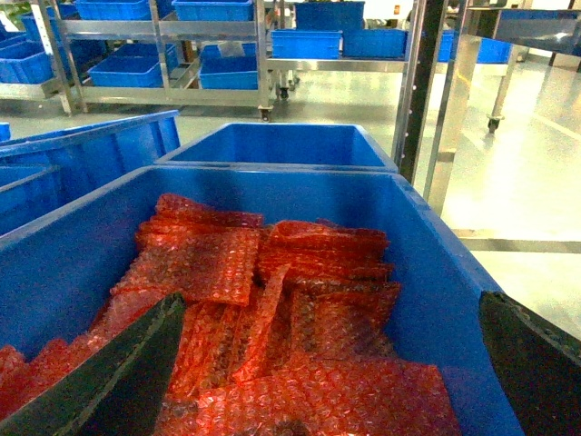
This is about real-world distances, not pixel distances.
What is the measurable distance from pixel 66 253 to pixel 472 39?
683 millimetres

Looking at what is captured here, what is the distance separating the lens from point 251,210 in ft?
1.649

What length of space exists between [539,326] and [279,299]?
25.6 centimetres

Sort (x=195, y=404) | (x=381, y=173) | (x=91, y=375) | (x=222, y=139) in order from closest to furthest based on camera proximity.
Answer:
(x=91, y=375) < (x=195, y=404) < (x=381, y=173) < (x=222, y=139)

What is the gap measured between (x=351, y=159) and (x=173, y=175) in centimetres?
53.2

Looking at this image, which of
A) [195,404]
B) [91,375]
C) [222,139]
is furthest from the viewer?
[222,139]

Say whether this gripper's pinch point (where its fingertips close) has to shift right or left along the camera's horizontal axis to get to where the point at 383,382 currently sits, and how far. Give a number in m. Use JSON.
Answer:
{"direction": "right", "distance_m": 0.046}

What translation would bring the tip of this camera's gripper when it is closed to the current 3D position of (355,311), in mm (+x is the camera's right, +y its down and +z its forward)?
(52, 67, 281)

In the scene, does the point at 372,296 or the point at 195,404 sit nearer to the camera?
the point at 195,404

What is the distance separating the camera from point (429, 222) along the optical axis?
31.7 centimetres

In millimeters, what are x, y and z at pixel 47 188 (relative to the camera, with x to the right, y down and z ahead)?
(-336, -50, 489)

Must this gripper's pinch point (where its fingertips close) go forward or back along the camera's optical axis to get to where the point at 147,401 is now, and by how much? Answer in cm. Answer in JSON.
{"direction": "back", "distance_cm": 2.1}

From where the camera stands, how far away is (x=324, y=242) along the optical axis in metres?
0.408

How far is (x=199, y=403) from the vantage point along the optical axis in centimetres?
22.3

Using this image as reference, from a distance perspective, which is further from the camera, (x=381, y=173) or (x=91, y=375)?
(x=381, y=173)

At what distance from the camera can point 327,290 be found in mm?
382

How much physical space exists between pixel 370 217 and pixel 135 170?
0.317 metres

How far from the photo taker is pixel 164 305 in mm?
91

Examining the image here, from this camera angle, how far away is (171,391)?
239mm

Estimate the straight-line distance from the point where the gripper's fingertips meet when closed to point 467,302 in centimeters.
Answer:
15.8

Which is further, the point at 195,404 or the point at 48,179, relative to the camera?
the point at 48,179

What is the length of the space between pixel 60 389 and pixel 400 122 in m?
0.777

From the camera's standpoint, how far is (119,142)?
27.04 inches

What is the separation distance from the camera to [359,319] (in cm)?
37.4

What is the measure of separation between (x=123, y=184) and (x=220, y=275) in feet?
0.552

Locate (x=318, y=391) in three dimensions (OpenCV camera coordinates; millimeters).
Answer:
(13, 103, 225)

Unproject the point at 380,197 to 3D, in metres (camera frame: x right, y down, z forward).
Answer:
(0.110, -0.037, 0.481)
